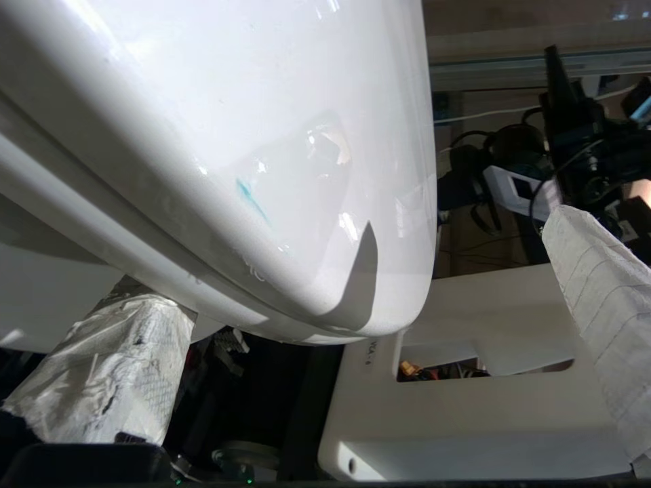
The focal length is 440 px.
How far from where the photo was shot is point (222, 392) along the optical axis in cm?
57.3

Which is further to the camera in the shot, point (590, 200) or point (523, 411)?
point (590, 200)

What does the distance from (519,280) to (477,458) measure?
15.0cm

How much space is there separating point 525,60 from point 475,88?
13.6cm

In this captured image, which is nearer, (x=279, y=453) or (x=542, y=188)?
(x=279, y=453)

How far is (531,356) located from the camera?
35.1 centimetres

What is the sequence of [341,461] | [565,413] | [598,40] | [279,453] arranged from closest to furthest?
[565,413]
[341,461]
[279,453]
[598,40]

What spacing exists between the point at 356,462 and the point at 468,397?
0.345 ft

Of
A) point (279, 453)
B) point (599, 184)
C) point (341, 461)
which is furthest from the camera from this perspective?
point (599, 184)

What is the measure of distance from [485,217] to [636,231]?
606 millimetres

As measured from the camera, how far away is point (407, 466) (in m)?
0.342

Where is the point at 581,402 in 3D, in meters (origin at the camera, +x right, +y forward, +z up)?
(0.162, 0.271, -0.101)

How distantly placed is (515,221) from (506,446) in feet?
1.230

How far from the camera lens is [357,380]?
379 mm

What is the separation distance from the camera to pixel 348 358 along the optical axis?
401 mm

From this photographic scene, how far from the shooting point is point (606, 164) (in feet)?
1.708

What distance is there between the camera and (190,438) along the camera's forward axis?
52.3cm

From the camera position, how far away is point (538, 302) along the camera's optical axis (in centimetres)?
34.9

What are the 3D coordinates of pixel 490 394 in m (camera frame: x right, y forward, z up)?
(0.120, 0.314, -0.110)

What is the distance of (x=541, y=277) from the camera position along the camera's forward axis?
362 millimetres

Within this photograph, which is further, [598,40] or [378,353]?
[598,40]

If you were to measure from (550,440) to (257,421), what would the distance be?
0.266 m

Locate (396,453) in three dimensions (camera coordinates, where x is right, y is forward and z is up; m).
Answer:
(0.054, 0.334, -0.162)
